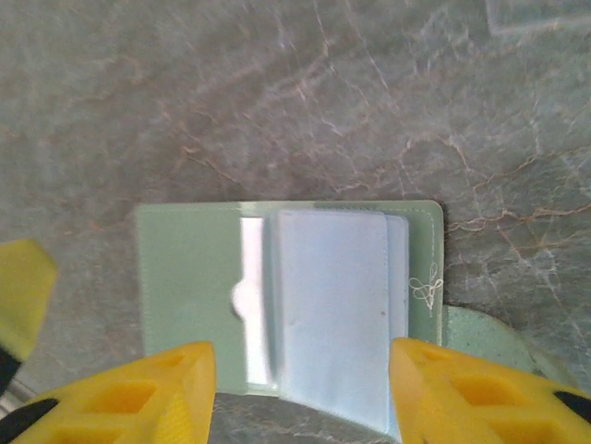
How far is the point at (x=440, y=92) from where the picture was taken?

0.138 m or so.

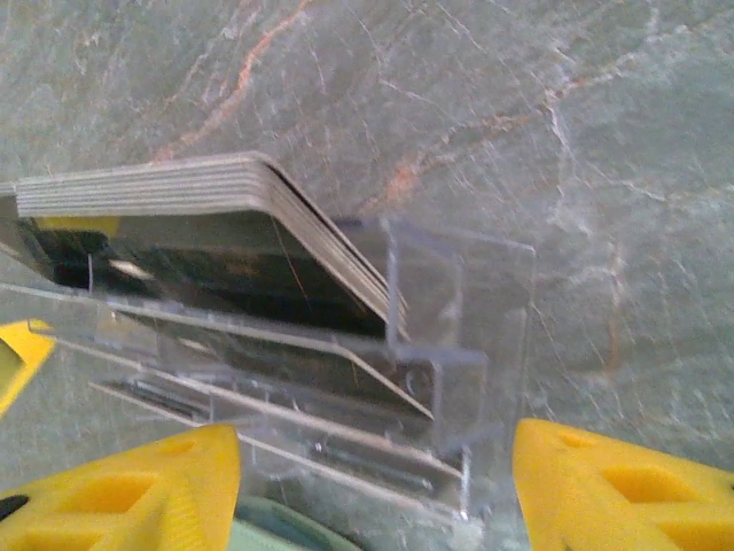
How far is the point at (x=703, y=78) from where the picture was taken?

0.129 m or so.

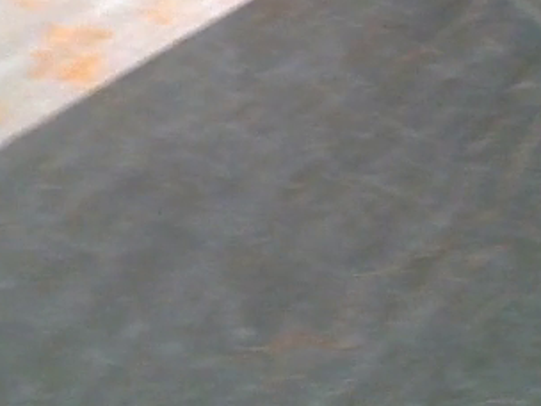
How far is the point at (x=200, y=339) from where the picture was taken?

0.350 m or so.

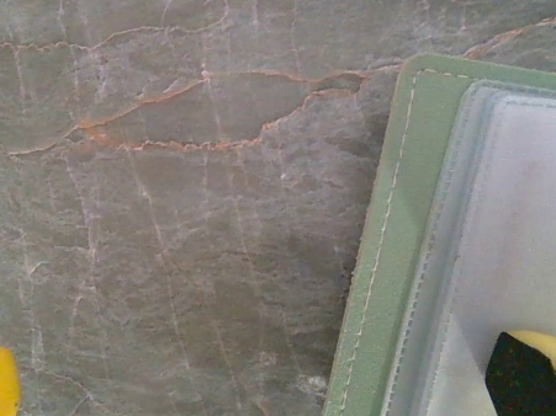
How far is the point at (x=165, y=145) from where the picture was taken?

0.120 m or so.

